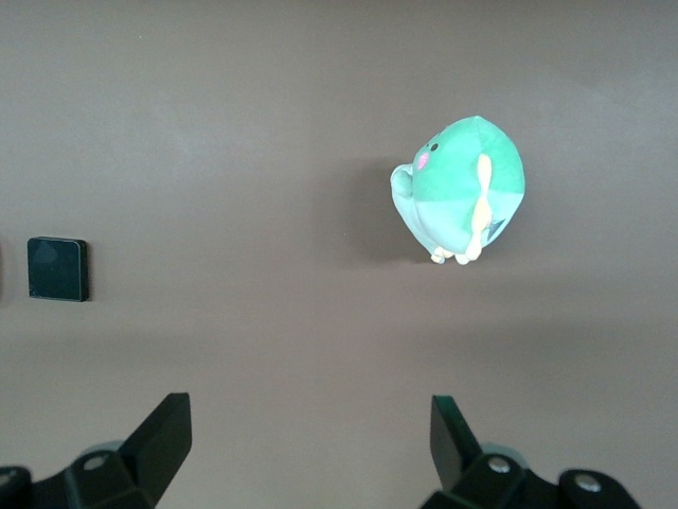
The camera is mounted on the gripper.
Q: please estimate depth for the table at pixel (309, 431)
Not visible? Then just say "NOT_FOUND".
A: 58.9 cm
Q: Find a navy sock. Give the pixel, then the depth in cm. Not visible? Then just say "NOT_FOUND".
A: NOT_FOUND
